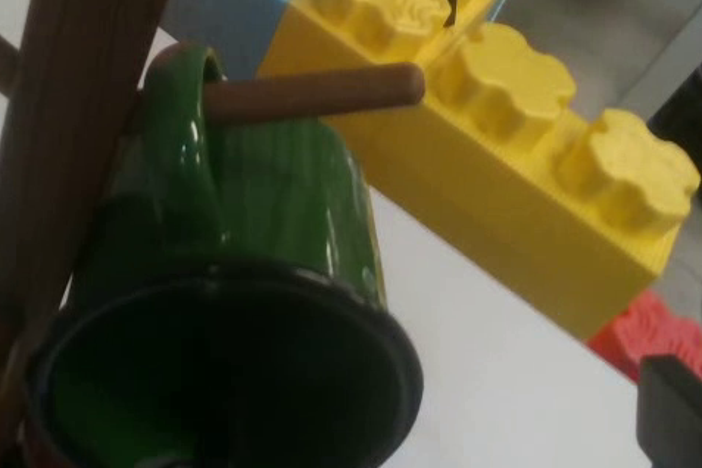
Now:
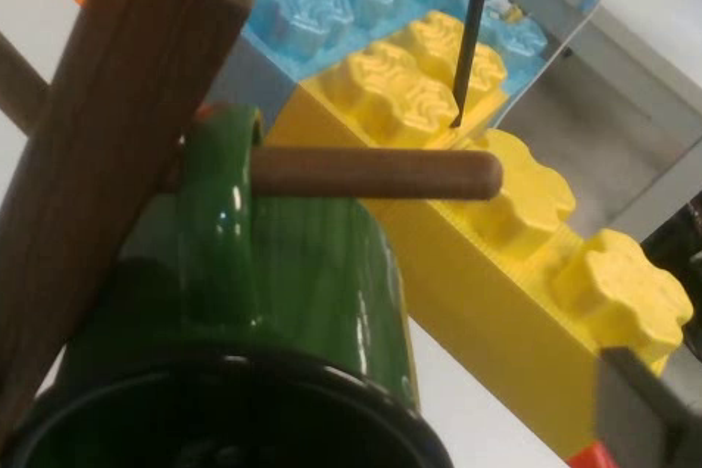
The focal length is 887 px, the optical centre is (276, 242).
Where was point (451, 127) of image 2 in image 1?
[445, 26]
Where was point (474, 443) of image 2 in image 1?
[487, 332]
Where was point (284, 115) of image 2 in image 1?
[278, 36]
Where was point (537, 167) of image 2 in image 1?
[534, 55]
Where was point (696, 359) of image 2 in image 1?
out of view
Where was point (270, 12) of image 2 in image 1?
out of view
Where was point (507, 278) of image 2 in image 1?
[513, 171]
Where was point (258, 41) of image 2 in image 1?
out of view
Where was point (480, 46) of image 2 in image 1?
out of view
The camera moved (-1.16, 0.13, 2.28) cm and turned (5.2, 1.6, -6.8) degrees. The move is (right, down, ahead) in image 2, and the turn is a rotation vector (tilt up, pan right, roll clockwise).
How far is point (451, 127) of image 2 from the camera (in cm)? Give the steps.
Match in image 1: (445, 26)
Lens distortion: small
Without the rotation = (445, 26) rotated by (-5.2, -1.6, 6.8) degrees = (436, 130)
Disparity in x = 436 - 451 = -15 px
Pixels from centre = 436 - 276 = 160 px
Depth = (focal length * move right - pixels from centre * move ahead) / disparity = (887 * (-1.16) - 160 * 2.28) / (-15) = (-1028.92 - 364.8) / (-15) = -1393.72 / (-15) = 92.9 cm
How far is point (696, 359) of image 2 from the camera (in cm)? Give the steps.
Match in image 1: out of view, so can't triangulate
Depth by eye ~ 183.8 cm
